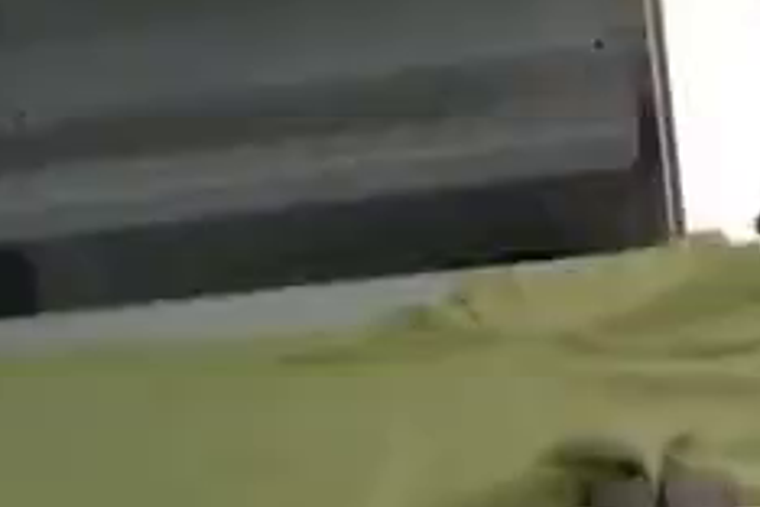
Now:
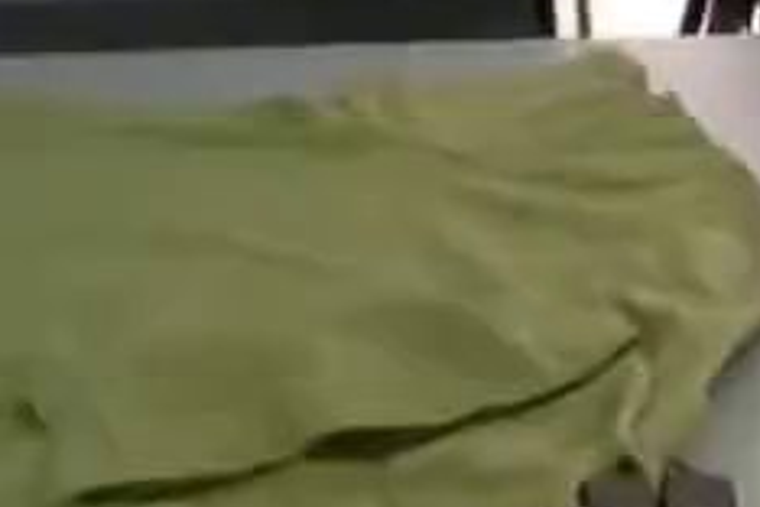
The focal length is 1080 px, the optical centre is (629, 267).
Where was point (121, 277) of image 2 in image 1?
out of view
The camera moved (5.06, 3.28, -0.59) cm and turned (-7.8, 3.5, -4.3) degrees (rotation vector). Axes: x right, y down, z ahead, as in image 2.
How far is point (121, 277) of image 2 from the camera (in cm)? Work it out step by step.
Match in image 1: out of view, so can't triangulate
Estimated depth ≈ 38.4 cm
